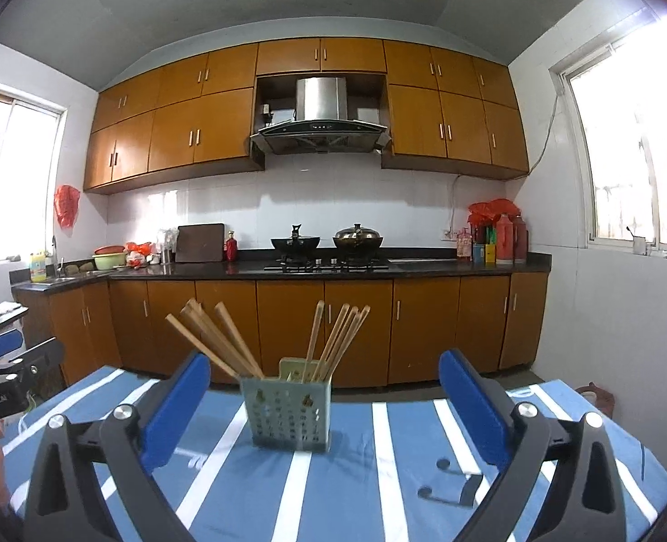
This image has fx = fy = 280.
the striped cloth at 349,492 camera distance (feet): 0.9
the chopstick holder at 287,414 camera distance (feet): 1.2
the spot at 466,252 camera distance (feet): 6.3
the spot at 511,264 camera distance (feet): 5.4
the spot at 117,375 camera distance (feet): 1.7
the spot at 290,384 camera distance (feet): 1.1
